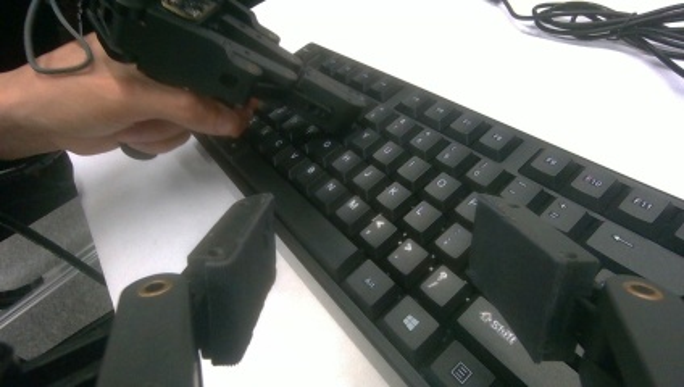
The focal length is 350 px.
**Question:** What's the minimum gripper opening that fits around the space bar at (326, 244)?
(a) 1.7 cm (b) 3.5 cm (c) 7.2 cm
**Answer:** a

